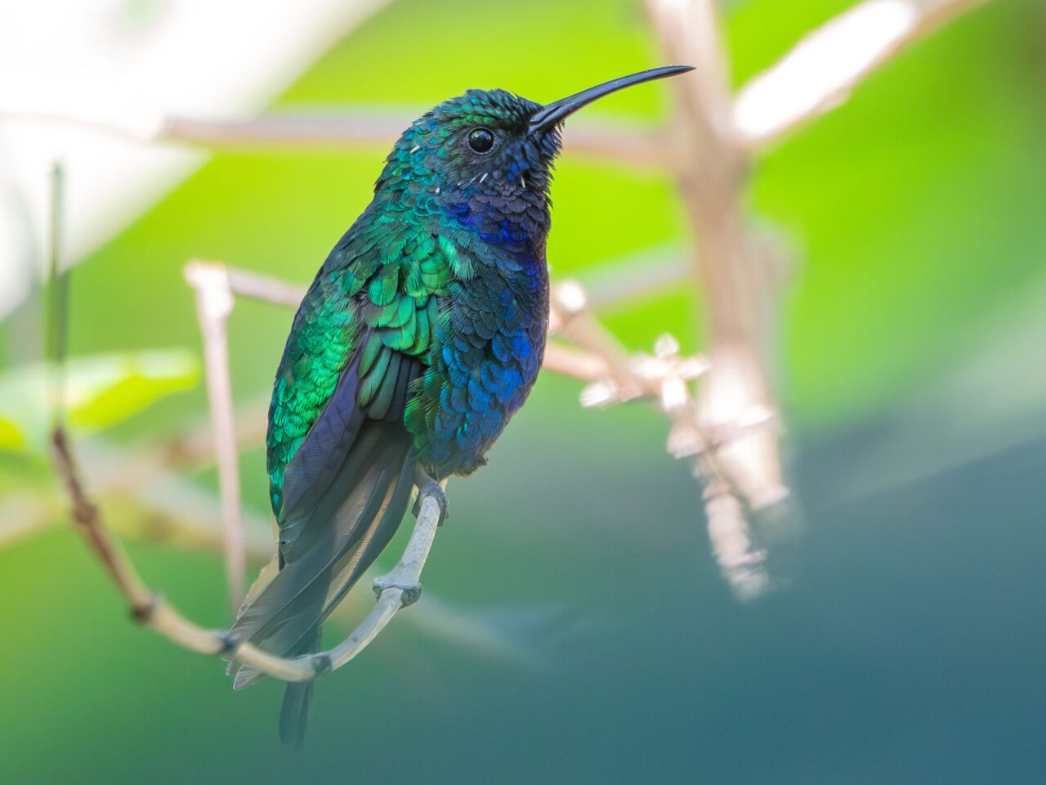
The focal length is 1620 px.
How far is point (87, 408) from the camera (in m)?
0.279
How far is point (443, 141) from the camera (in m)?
0.242
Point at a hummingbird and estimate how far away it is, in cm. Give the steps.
Location: (407, 354)
Opposite edges: (250, 684), (522, 97)
Size in the image = sqrt((522 - 250)^2 + (684 - 97)^2) = 647 px
Physical size ≈ 9.2 cm
Distance = focal length * physical size / size in the image = 1620 * 9.2 / 647 = 23.0 cm
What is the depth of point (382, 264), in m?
0.231
